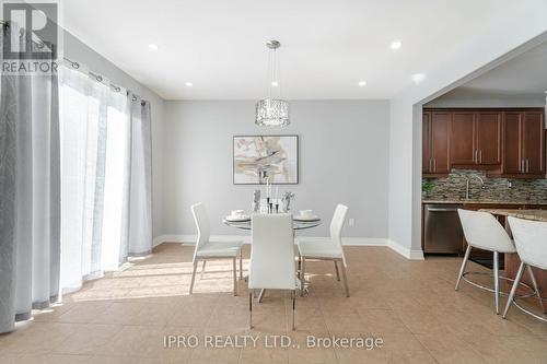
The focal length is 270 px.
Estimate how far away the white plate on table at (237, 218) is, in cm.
291.0
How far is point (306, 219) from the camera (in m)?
2.914
